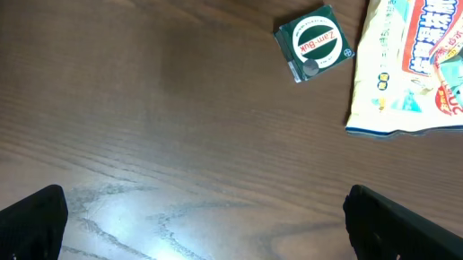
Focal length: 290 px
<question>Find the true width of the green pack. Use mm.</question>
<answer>It's about 66 millimeters across.</answer>
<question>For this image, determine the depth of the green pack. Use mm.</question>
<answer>Depth: 304 millimeters.</answer>
